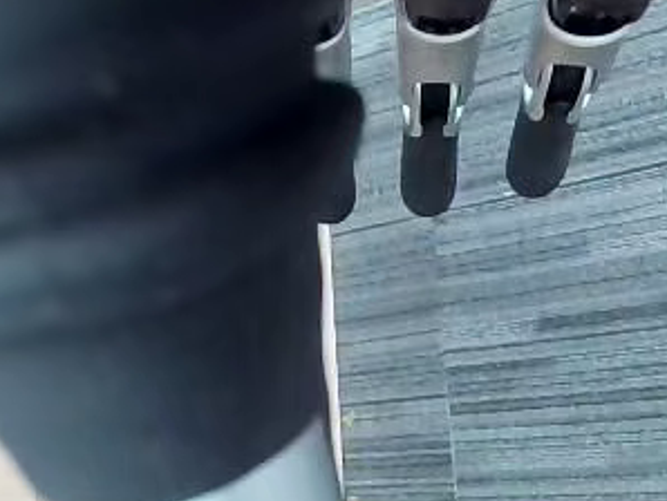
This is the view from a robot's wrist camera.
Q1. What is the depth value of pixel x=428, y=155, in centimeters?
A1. 19

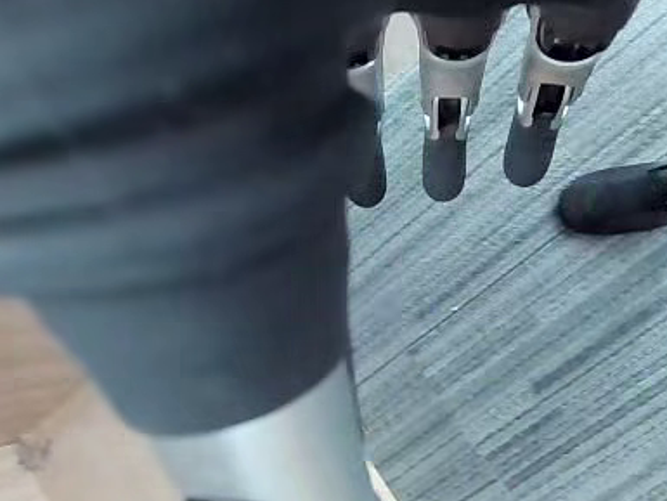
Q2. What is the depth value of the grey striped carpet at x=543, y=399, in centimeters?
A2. 53

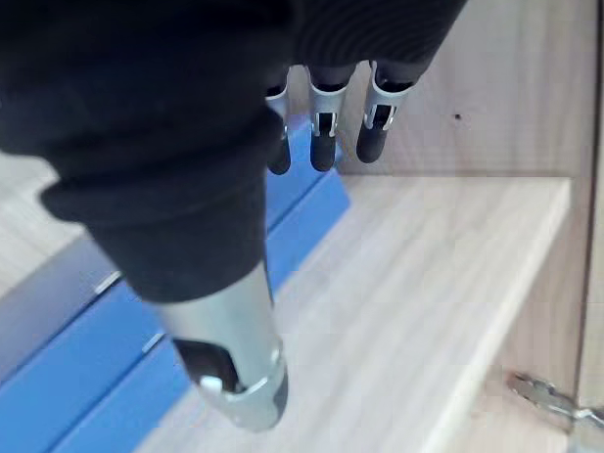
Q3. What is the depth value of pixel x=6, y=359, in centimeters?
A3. 14

